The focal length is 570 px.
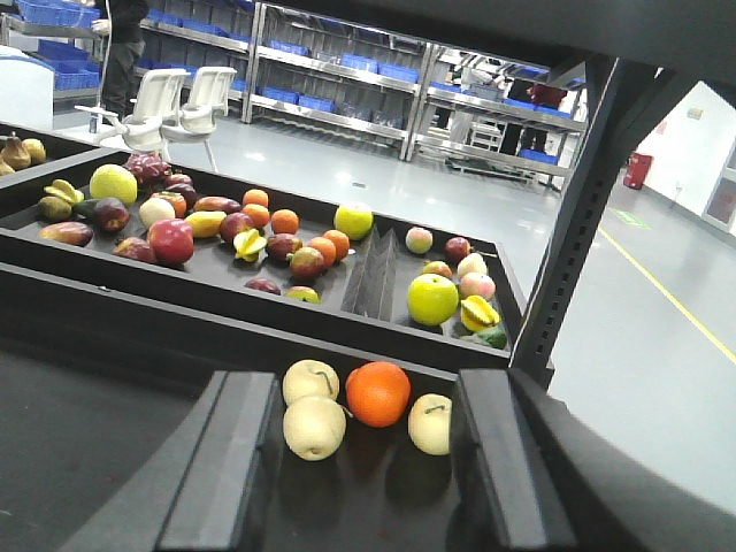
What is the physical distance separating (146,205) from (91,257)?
0.336 meters

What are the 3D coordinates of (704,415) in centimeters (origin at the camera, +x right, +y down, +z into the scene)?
(159.0, 74.6, 268.4)

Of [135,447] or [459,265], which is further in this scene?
[459,265]

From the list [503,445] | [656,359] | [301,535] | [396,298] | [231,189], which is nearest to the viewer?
[503,445]

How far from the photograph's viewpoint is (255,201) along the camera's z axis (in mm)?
1600

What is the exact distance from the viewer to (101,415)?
756mm

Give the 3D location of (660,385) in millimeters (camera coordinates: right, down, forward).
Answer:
(1484, 648, 2878)

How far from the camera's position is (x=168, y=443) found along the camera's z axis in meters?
0.094

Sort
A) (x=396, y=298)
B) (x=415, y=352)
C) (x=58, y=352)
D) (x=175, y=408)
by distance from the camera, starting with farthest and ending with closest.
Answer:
(x=396, y=298) > (x=415, y=352) > (x=58, y=352) > (x=175, y=408)

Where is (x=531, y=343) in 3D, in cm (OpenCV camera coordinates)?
(26.3, 13.7, 90.1)

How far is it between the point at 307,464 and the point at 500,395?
694 mm

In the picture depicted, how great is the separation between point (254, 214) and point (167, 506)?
4.756ft

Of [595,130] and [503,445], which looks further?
[595,130]

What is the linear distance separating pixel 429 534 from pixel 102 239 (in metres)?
0.938

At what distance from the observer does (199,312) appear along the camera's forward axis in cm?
93.1

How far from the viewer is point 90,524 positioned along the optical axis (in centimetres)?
7.5

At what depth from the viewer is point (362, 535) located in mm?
661

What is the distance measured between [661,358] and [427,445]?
288.4cm

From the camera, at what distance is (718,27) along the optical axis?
1.267 feet

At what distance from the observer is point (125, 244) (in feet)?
3.576

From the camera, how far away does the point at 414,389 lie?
0.900 m

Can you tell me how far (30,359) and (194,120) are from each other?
296.4 centimetres

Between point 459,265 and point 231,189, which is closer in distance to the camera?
point 459,265
